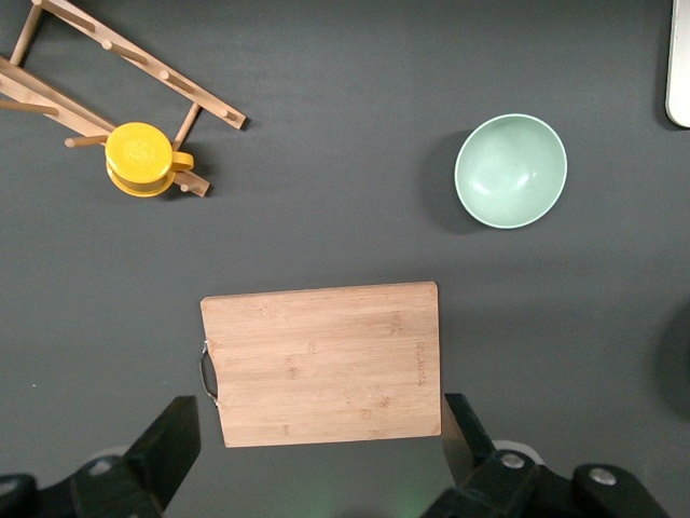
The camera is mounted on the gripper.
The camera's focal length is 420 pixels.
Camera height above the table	567 mm
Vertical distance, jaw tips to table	421 mm
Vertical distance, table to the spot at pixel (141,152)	103 mm
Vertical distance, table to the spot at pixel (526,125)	37 mm
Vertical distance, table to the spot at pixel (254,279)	0 mm
